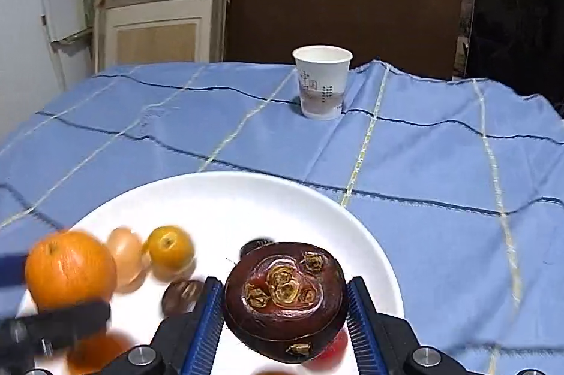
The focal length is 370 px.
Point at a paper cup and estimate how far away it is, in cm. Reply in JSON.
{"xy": [321, 65], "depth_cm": 41.8}
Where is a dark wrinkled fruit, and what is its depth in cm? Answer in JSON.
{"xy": [285, 305], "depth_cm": 10.9}
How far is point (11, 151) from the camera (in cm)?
42.0
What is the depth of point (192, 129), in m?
0.46
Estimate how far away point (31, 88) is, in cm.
120.7
